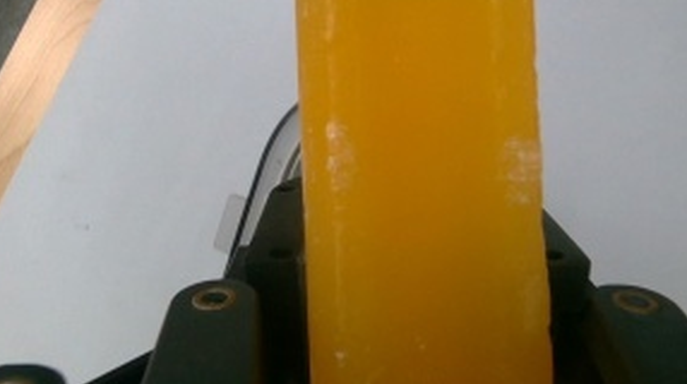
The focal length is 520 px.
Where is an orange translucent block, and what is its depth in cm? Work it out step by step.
Position in the image: (414, 13)
Edge pixels: (305, 236), (540, 227)
Size in pixels = √((540 − 305)² + (236 − 227)²) = 235 px
True size ≈ 3.4 cm
Depth = focal length × true size ÷ size in pixels = 520 × 3.4 ÷ 235 = 7.5 cm
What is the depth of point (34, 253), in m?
0.265
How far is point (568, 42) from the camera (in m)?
0.236
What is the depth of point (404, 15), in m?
0.075
